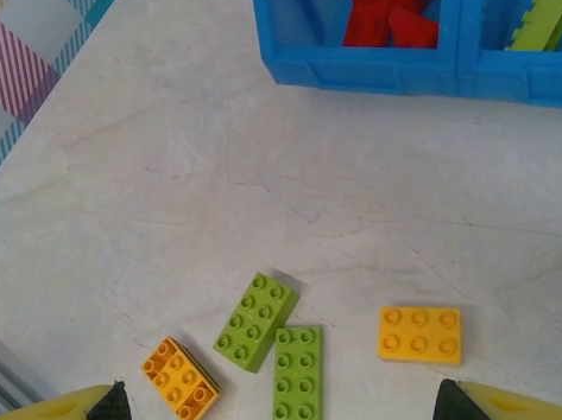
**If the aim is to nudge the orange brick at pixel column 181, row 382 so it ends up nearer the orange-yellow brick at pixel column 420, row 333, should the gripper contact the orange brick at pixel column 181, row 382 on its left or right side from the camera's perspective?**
Left.

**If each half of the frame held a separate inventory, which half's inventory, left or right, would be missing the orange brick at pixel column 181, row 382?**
Right.

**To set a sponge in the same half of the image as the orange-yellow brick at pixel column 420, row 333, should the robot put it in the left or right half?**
Right.

